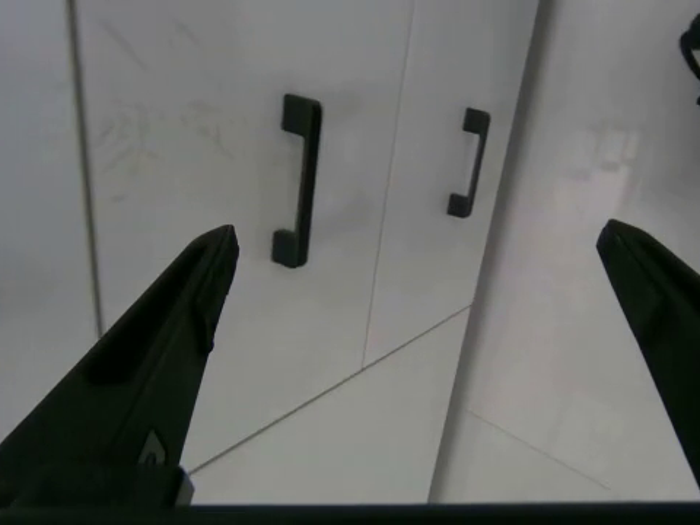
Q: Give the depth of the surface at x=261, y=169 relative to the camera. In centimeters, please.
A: 26 centimeters
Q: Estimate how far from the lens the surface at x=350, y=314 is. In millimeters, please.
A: 357 millimeters
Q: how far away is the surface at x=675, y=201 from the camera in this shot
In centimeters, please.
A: 49 centimeters
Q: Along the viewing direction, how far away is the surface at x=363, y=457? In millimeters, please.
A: 444 millimeters
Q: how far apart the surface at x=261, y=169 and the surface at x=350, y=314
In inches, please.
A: 5 inches
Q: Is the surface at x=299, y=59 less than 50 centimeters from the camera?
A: yes
